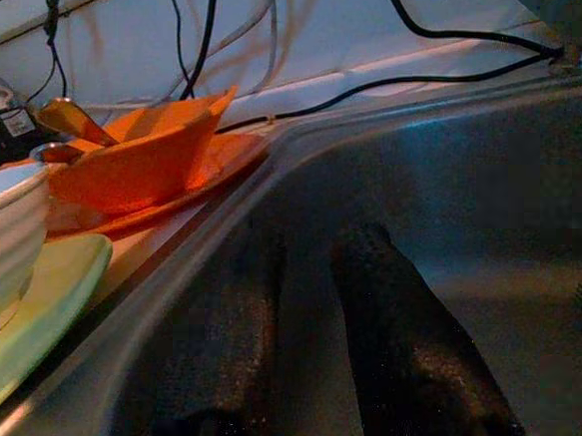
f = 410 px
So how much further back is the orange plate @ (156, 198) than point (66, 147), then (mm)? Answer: Just about 89 mm.
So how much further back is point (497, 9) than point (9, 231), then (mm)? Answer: Just about 189 mm.
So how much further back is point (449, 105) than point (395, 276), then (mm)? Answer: Just about 274 mm.
